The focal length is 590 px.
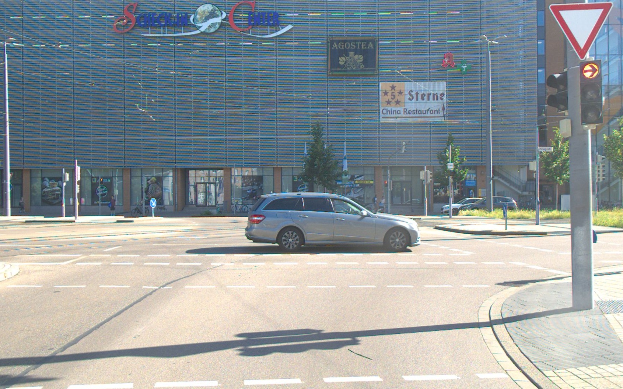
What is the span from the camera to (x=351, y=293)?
9.48 meters

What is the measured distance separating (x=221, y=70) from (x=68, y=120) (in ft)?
55.8

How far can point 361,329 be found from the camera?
6993mm

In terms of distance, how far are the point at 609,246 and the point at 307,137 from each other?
153 feet

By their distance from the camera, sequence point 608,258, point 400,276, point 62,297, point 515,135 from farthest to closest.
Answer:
point 515,135
point 608,258
point 400,276
point 62,297

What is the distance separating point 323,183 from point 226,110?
14.9m

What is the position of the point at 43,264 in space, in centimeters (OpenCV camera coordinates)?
(-567, 140, 1257)

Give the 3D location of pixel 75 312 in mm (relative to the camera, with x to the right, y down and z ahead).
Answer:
(-3038, 1445, 7649)

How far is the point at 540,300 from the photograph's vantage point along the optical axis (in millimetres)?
8766

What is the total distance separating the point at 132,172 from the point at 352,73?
25387 mm

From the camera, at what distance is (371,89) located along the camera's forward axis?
62967 mm

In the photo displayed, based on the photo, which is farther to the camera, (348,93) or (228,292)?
(348,93)

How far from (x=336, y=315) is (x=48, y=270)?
660cm

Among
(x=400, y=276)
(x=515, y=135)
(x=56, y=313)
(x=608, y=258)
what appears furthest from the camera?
(x=515, y=135)

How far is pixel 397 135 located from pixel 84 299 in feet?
182

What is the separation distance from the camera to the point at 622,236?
20.6 metres

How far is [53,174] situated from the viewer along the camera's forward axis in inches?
2498

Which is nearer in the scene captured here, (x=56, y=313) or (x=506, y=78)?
(x=56, y=313)

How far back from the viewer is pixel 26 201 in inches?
2499

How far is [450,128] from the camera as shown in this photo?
205 feet

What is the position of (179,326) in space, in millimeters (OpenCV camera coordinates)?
(-1569, 1493, 7059)

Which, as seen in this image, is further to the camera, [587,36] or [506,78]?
[506,78]

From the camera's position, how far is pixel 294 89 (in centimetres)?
6273
